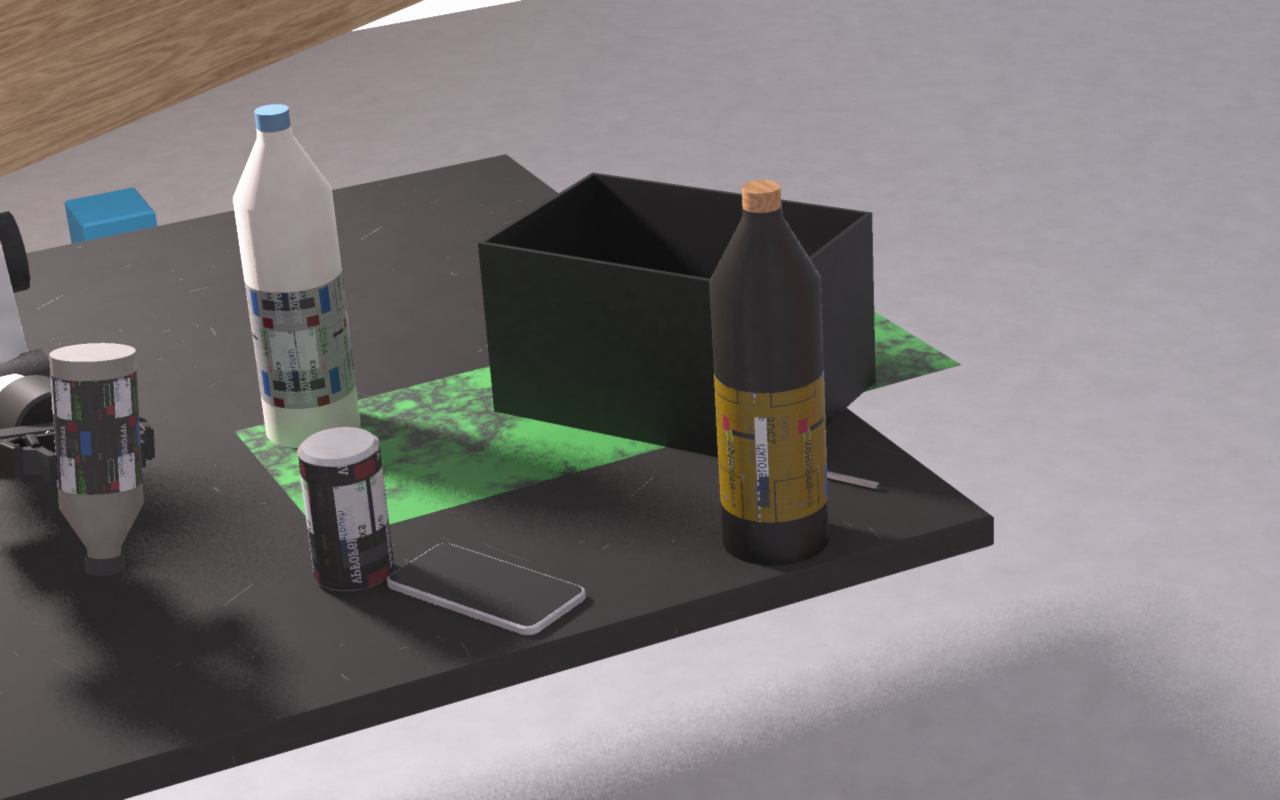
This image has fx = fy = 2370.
Input: Tell me the distance from the viewpoint to pixel <559, 375>.
Output: 2.17 m
Input: Which of pixel <855, 658> and pixel <267, 322> is at the front, depth-wise?
Output: pixel <267, 322>
Input: which one is more distant pixel <546, 196> or the can at <346, 509>
Output: pixel <546, 196>
Input: From the viewpoint of this shot, is the bottle at <294, 287> under 3 m away? True or false?
Output: true
Input: Quick one: depth of pixel <377, 131>?
Output: 5.88 m
Input: Can you measure the bottle at <294, 287> to the can at <346, 509>?
Output: 0.30 m
Input: How far is pixel <473, 291> from me, looking through this camera?
Output: 2.50 m
Input: How far is pixel <559, 375> to pixel <267, 322>?
Output: 0.27 m
